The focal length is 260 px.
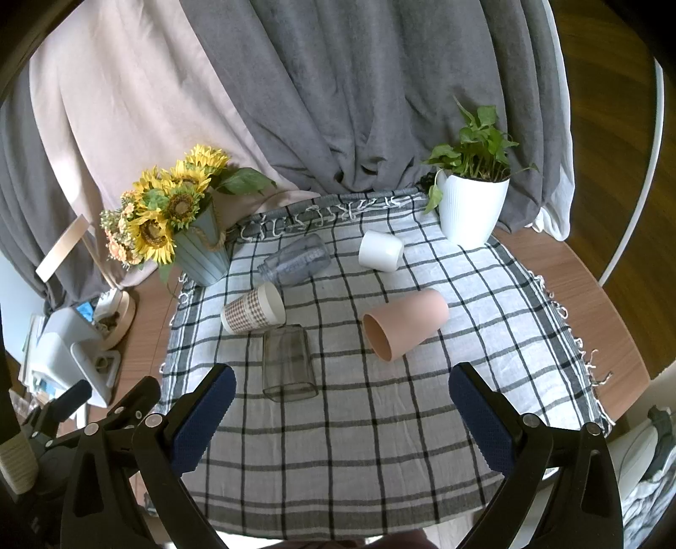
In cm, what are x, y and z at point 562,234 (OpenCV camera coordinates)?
(53.1, -13.5, 44.7)

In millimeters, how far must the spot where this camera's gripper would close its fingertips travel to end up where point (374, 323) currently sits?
229

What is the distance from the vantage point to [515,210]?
0.463 metres

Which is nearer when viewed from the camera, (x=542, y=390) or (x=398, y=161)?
(x=542, y=390)

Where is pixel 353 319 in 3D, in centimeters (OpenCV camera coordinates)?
(2.0, 4.6, 40.8)

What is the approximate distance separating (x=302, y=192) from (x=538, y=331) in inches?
23.07

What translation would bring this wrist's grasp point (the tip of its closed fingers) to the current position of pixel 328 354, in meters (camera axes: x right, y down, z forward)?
(-0.019, 0.058, 0.245)

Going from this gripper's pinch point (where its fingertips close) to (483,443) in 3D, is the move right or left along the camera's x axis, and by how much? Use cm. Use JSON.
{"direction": "right", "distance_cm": 4.9}

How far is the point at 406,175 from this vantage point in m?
0.549

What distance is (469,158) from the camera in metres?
0.379

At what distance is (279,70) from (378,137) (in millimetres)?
229

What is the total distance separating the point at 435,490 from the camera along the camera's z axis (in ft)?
0.733

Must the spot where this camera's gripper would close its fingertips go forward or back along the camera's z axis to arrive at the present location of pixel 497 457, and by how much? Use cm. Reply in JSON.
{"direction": "back", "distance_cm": 6.9}

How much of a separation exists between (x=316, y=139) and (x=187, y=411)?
1.675 feet

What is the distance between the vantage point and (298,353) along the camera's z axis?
32.8 cm

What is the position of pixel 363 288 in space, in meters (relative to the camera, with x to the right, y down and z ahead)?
(0.040, -0.003, 0.449)

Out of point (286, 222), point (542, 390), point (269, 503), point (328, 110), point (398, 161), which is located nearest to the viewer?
point (269, 503)

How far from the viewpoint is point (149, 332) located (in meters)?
0.468

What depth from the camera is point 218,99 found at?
0.396 metres

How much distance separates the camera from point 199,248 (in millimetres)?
446

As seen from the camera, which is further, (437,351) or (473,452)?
(437,351)

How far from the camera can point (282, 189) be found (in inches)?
23.50

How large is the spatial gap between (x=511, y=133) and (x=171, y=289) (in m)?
0.853

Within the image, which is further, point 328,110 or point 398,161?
point 398,161

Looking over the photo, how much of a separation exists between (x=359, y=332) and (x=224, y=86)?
56.1 cm

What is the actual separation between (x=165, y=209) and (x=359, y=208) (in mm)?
411

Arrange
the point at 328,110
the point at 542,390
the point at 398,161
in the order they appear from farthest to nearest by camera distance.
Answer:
1. the point at 398,161
2. the point at 328,110
3. the point at 542,390
